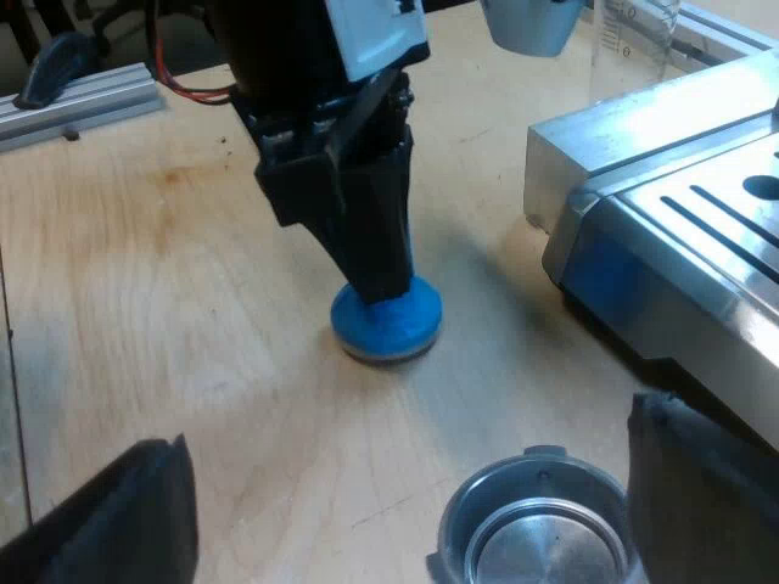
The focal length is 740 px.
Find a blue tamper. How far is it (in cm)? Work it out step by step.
Location: (386, 319)
Opposite edges: (333, 328), (442, 312)
Size in the image = √((442 - 333)² + (328 - 312)²) = 110 px
Physical size ≈ 4.9 cm
Depth = focal length · physical size / size in the image = 740 · 4.9 / 110 = 33.0 cm
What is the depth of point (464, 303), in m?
0.355
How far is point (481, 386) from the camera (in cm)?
31.4
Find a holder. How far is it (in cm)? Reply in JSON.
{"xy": [534, 540], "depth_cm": 23.9}
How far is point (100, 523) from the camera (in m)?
0.080
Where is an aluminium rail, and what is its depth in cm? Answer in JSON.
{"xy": [84, 93], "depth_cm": 50.8}
